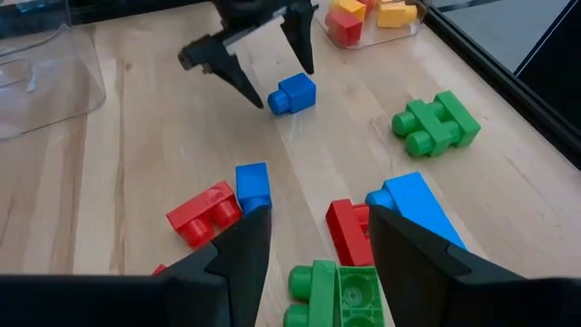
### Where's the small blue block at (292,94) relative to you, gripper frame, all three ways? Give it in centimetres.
left: 1.1, up: 1.1, forward: 27.5

